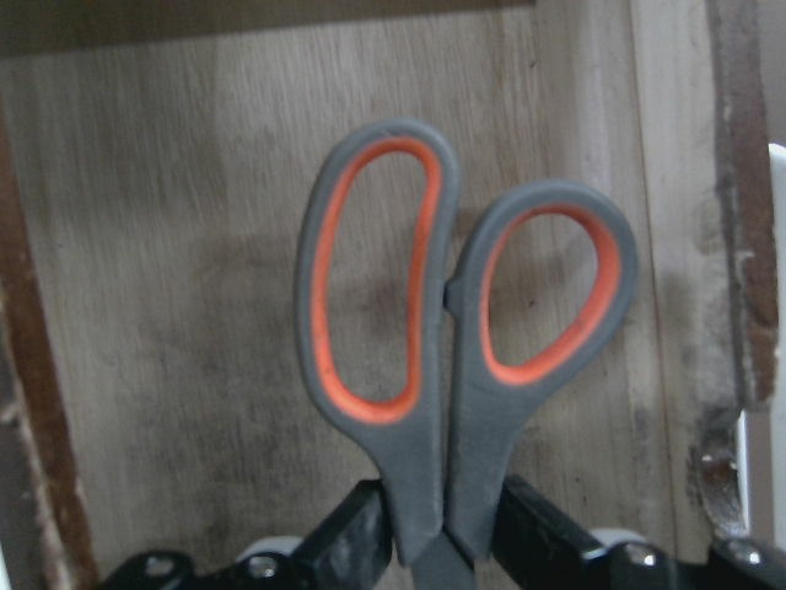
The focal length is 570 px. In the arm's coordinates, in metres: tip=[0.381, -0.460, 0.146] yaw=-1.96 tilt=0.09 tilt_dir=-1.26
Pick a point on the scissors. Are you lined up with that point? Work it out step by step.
Scissors: pixel (443, 521)
Going straight down, the gripper lands at: (438, 502)
Offset right in the picture ≈ -0.003 m
Offset up in the picture ≈ 0.006 m (as if seen from straight overhead; perspective puts the point's pixel below the landing spot)
Picture right, in the arm's axes = (cos(yaw), sin(yaw)) = (cos(-1.96), sin(-1.96)) = (-0.379, -0.925)
Picture up, in the arm's axes = (-sin(yaw), cos(yaw)) = (0.925, -0.379)
Move = offset right × picture right + offset up × picture up = -0.003 × (-0.379, -0.925) + 0.006 × (0.925, -0.379) = (0.007, 0.001) m
Target = tip + move = (0.381, -0.460) + (0.007, 0.001) = (0.388, -0.459) m
Length of the move = √(0.007² + 0.001²) = 0.007 m
Lined up (within 0.02 m)? 0.007 < 0.02, so yes
